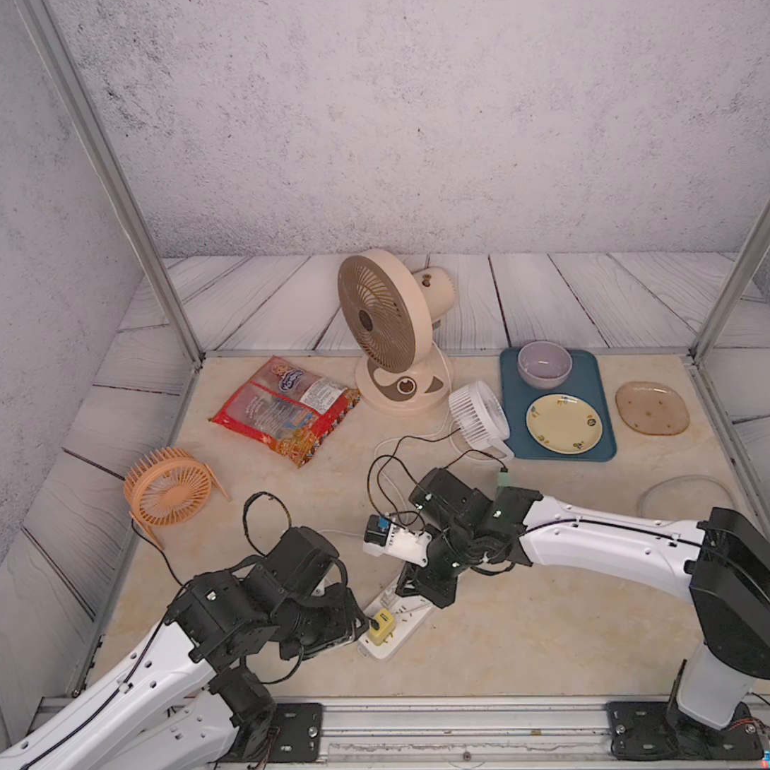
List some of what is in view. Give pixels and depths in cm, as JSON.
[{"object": "teal tray", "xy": [573, 420], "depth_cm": 109.5}, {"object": "brown glass plate", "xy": [650, 408], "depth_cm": 112.9}, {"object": "small white fan", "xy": [479, 413], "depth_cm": 96.7}, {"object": "red snack bag", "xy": [292, 410], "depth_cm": 107.3}, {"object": "yellow round plate", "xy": [562, 424], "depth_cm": 109.3}, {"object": "beige desk fan", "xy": [391, 306], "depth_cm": 92.8}]
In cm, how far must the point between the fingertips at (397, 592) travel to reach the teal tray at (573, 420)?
52.4
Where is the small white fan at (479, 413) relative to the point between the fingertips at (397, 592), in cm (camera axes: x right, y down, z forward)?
14.1, -25.5, 18.4
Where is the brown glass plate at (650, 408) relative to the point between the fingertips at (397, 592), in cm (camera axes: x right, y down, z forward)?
52.2, -25.8, 34.6
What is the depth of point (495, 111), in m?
0.878
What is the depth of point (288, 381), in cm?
111.2
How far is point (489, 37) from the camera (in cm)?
79.9
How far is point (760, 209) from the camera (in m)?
0.997
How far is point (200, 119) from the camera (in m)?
0.878
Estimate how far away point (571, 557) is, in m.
0.551
